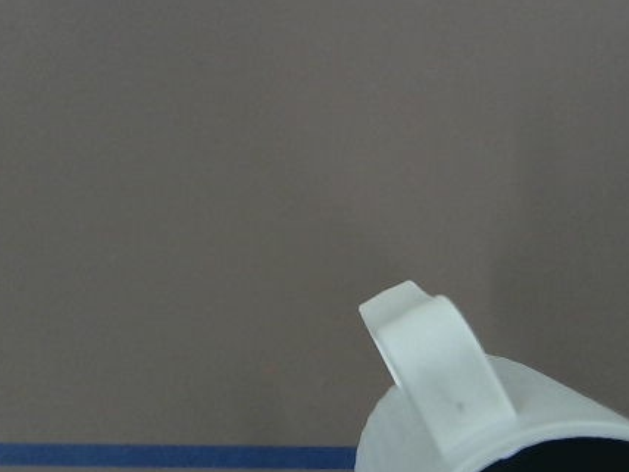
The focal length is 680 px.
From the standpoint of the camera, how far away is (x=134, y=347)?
306 millimetres

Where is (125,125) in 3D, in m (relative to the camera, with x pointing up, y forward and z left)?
(0.049, 0.305, 0.084)

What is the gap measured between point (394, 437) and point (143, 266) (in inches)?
6.37

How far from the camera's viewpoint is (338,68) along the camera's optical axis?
30.1 centimetres

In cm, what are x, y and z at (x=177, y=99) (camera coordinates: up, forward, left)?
(6.1, 30.4, 6.1)

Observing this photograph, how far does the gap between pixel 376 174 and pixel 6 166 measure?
16.5 centimetres

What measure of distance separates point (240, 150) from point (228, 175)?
0.012m

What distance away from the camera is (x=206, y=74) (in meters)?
0.304

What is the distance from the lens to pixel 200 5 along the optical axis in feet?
0.995

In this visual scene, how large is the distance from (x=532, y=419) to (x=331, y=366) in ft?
0.479

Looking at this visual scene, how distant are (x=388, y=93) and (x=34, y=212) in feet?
0.545

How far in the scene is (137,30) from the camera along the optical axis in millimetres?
305

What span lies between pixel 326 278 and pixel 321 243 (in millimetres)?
16

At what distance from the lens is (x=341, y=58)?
30.0 centimetres

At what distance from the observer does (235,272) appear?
30.3 cm

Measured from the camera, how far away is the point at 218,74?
0.995ft

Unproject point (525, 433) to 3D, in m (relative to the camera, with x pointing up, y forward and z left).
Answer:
(-0.045, 0.156, -0.048)

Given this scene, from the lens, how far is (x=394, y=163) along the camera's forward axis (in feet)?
0.983
